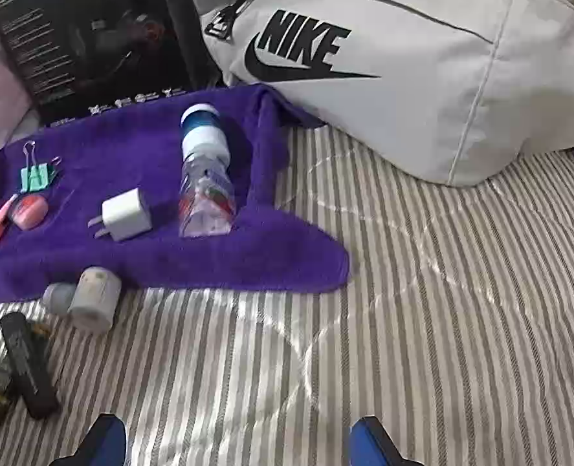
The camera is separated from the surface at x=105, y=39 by 374 millimeters.
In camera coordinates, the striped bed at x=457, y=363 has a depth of 189 millimeters.
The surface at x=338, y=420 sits 175 millimeters from the camera.
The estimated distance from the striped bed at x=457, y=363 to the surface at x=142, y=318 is 186 millimeters.
